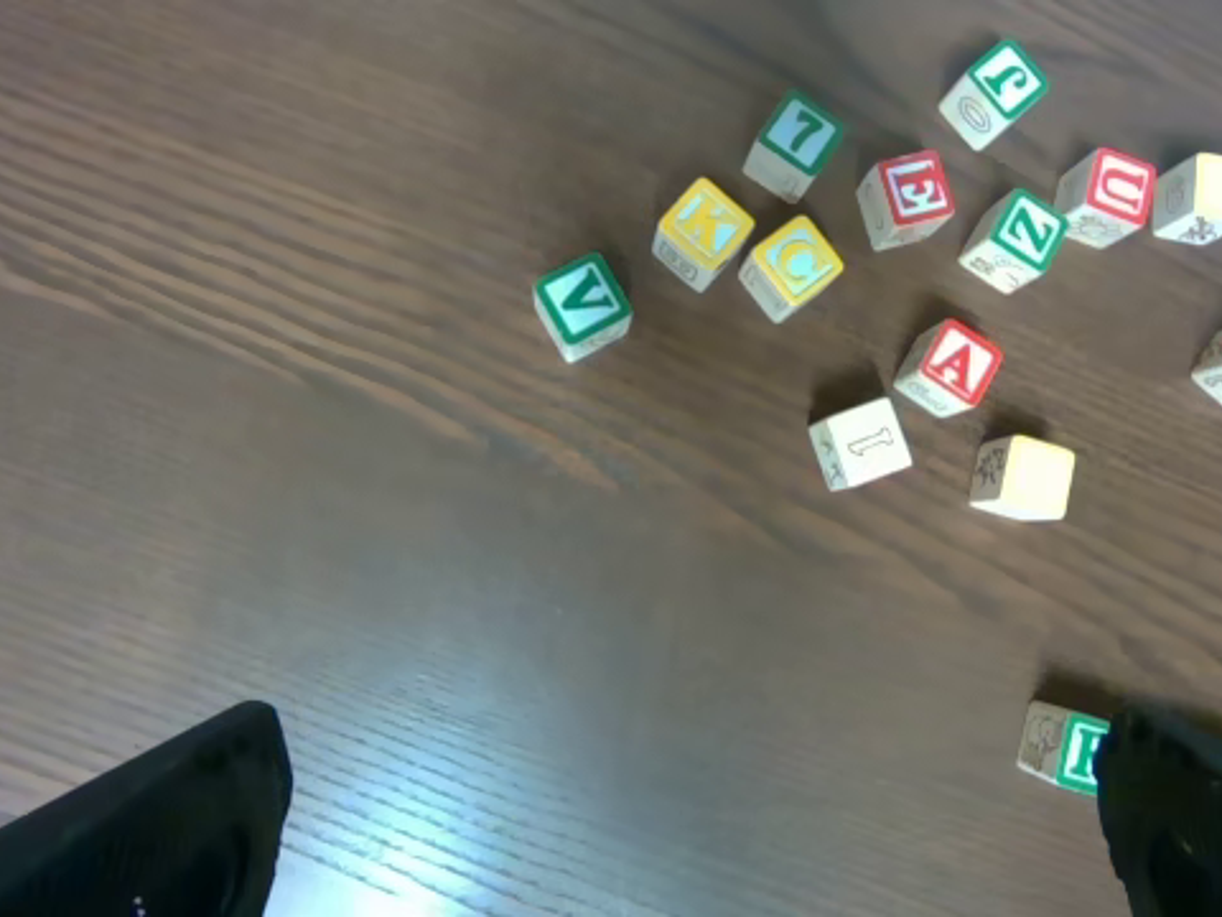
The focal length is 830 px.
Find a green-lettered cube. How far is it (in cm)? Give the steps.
Pixel: (581, 301)
Opposite edges: (546, 325), (619, 288)
Size in the image = sqrt((619 - 546)^2 + (325 - 288)^2) = 82 px
Actual size ≈ 3.3 cm
Depth = focal length * actual size / size in the image = 830 * 3.3 / 82 = 33.4 cm
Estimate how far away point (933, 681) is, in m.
0.365
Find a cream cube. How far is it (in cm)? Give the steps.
Pixel: (1207, 189)
Opposite edges: (1202, 154), (1202, 243)
Size in the image = 243 - 154 = 89 px
Actual size ≈ 4.1 cm
Depth = focal length * actual size / size in the image = 830 * 4.1 / 89 = 38.2 cm
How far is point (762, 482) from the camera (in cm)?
36.4
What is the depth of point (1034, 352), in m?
0.389
